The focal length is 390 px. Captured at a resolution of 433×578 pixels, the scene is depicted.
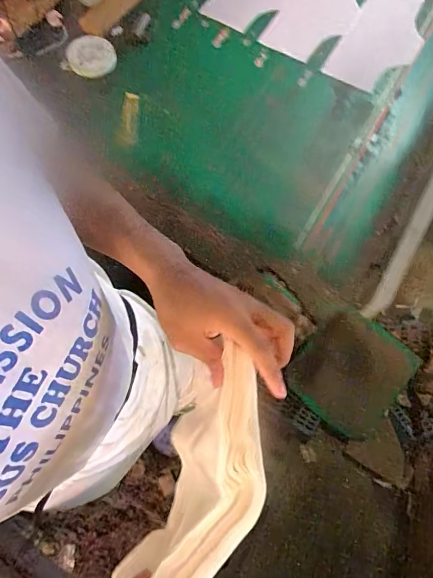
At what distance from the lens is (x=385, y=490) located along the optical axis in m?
1.34

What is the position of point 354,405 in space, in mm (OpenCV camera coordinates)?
(524, 442, 1481)

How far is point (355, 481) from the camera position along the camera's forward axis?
1367 mm

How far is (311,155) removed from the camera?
0.76 metres

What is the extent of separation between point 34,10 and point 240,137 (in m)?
0.49

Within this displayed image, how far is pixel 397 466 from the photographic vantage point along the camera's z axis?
4.459 ft

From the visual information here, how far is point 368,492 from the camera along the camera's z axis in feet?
4.41

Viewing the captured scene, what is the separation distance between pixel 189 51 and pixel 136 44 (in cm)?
11.0

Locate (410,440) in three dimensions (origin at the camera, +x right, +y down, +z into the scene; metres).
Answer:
(0.691, 0.541, 1.388)

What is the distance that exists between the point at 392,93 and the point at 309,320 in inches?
19.53

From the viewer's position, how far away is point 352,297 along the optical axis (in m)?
0.67

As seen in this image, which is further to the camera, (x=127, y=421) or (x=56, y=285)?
(x=127, y=421)

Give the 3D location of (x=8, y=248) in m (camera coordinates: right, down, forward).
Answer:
(-0.128, -0.025, 0.245)

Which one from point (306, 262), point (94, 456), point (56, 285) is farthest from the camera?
point (306, 262)

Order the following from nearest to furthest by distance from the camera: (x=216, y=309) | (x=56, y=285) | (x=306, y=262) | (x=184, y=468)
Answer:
(x=56, y=285)
(x=216, y=309)
(x=184, y=468)
(x=306, y=262)

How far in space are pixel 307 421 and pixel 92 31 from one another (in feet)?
4.52

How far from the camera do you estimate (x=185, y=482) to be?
0.44 m

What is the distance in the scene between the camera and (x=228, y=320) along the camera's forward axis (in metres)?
0.36

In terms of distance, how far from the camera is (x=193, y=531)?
0.35 meters

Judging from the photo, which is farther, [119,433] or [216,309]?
[119,433]

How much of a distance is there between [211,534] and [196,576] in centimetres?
3.3

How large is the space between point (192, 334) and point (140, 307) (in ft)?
0.94

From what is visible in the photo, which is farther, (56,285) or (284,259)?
(284,259)
